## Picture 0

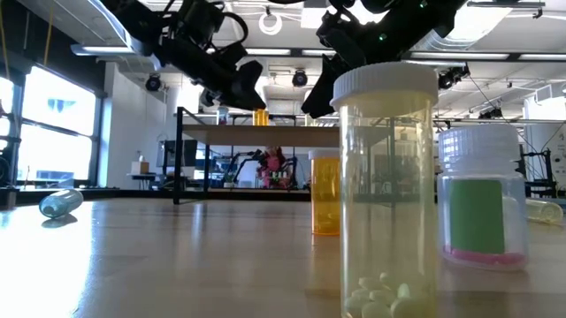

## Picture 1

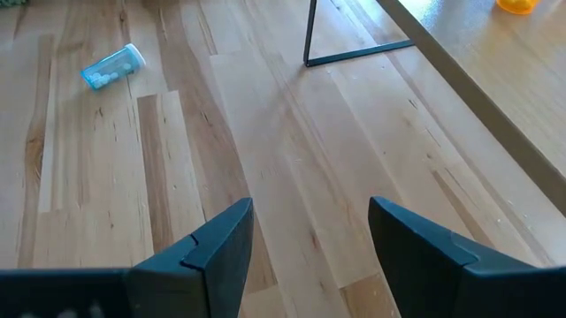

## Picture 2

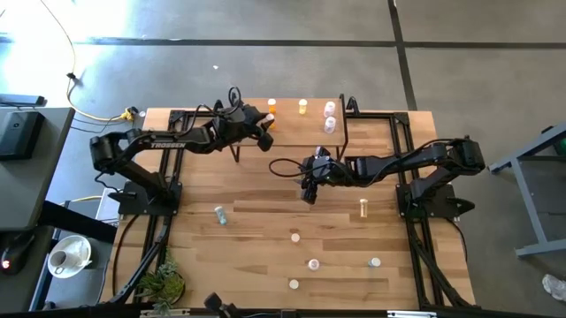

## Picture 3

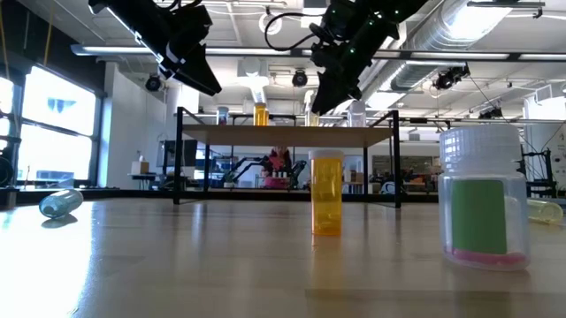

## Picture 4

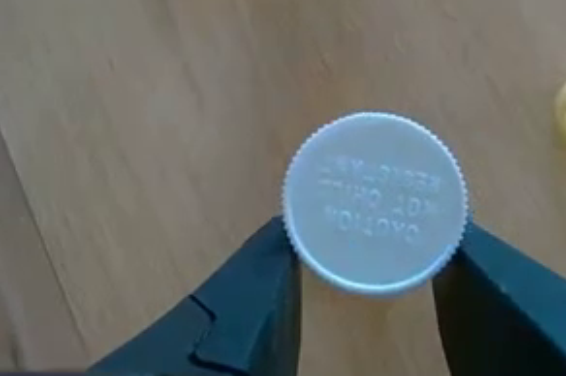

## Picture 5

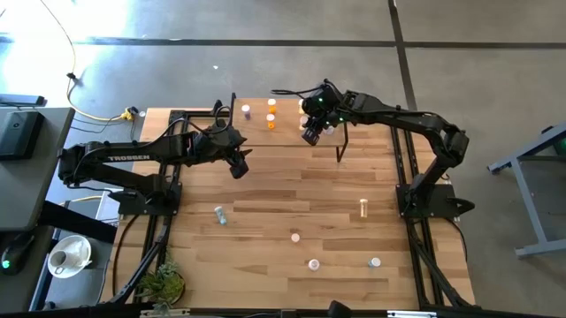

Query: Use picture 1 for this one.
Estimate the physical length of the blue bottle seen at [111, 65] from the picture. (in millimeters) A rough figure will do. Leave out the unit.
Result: 63
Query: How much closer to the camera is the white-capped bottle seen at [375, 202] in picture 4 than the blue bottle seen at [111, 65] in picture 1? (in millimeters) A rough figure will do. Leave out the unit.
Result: 220
